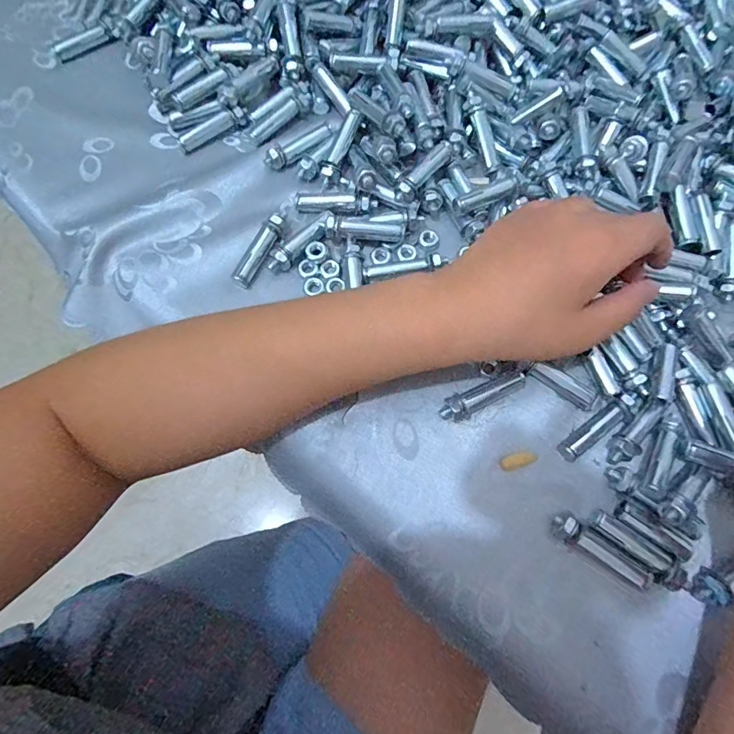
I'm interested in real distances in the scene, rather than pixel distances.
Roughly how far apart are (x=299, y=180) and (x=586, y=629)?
1.046ft

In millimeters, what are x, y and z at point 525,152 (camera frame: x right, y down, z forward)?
(114, -154, 314)

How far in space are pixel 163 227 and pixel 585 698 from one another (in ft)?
1.177

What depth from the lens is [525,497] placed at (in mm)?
259

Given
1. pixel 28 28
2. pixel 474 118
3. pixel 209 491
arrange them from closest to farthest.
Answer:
1. pixel 474 118
2. pixel 28 28
3. pixel 209 491

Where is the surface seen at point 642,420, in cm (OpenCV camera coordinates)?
(15.8, 3.0, 26.0)

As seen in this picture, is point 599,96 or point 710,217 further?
point 599,96

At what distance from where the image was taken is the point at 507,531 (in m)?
0.255

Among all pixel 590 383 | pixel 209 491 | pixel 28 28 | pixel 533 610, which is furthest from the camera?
pixel 209 491

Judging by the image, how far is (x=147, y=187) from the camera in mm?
313

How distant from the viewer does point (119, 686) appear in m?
0.373

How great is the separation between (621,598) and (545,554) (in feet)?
0.140

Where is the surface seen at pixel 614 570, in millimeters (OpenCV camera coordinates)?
(132, 106, 247)

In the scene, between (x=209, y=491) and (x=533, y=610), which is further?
(x=209, y=491)

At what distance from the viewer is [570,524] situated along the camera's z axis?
0.799 feet

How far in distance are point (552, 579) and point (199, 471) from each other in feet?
2.842

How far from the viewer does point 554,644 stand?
0.794ft

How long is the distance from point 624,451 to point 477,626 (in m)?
0.123

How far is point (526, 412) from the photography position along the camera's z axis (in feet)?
0.889

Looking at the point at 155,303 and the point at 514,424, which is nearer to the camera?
the point at 514,424

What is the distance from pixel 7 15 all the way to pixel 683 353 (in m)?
0.559

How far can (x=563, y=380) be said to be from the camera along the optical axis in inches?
10.84

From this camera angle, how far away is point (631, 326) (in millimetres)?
276
